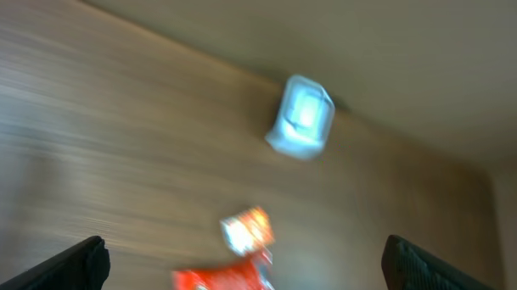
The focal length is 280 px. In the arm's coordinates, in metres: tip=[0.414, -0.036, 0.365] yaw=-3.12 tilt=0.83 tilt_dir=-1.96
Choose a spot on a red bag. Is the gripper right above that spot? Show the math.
Red bag: pixel (237, 284)
Spot straight below the gripper: (148, 238)
Error right in the image ≈ 0.137 m
Error up in the image ≈ -0.069 m
Image right, in the arm's axes = (cos(yaw), sin(yaw)) = (cos(-3.12), sin(-3.12)) = (-1.000, -0.022)
Image up, in the arm's axes = (-sin(yaw), cos(yaw)) = (0.022, -1.000)
Move = error right × image right + error up × image up = 0.137 × (-1.000, -0.022) + (-0.069) × (0.022, -1.000) = (-0.139, 0.066) m
Target = tip + move = (0.414, -0.036) + (-0.139, 0.066) = (0.275, 0.030) m
Length of the move = √((-0.139)² + 0.066²) = 0.154 m
Lined up (within 0.02 m)? 0.154 ≥ 0.02, so no
